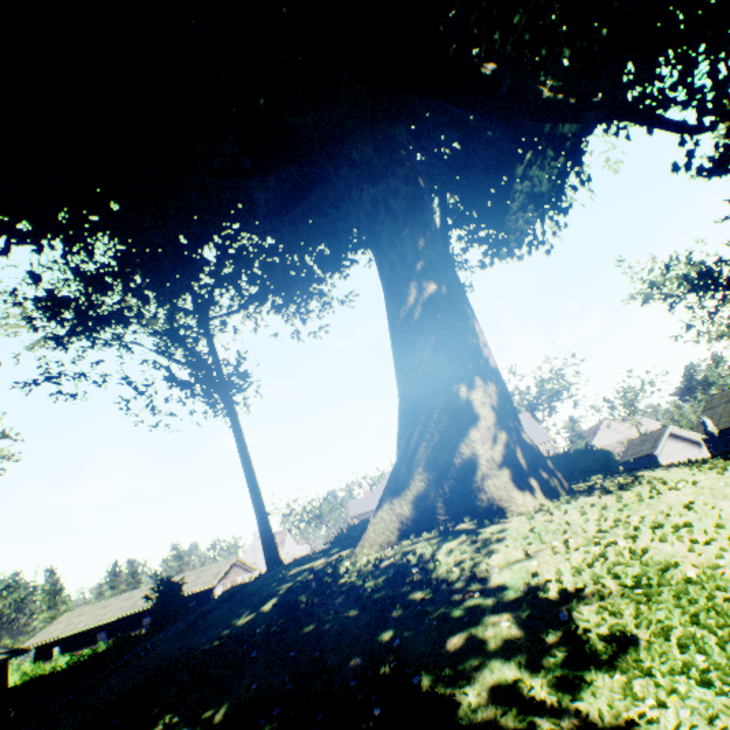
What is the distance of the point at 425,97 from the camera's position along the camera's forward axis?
11914 mm

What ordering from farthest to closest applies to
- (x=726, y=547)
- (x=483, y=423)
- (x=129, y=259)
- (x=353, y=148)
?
(x=129, y=259), (x=353, y=148), (x=483, y=423), (x=726, y=547)

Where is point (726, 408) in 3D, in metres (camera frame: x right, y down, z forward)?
(44.37, 5.32, 51.08)

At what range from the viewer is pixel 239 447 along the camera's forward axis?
21.5 meters

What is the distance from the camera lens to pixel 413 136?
15905mm

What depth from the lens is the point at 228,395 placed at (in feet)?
71.8

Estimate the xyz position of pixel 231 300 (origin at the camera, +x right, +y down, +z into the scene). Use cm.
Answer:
(-735, -356, 2507)

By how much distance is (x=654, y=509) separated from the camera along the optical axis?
19.9 ft

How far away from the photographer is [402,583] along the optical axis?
637cm

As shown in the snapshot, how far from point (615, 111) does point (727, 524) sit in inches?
414

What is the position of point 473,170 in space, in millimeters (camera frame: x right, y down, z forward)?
(4012, -7057, 16104)

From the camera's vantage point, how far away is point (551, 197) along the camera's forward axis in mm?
13767

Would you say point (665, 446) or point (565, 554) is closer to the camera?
point (565, 554)

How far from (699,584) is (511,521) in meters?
3.43

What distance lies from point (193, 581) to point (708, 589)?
5287 cm

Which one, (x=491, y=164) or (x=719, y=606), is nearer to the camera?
(x=719, y=606)

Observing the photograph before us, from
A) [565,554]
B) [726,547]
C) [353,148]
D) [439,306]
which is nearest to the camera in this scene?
[726,547]

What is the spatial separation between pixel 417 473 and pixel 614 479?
156 inches

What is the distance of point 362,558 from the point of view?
28.0 ft

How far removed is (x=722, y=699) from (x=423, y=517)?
224 inches

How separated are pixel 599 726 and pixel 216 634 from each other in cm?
802

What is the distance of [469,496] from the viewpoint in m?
7.99

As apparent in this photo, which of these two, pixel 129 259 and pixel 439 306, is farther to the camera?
pixel 129 259
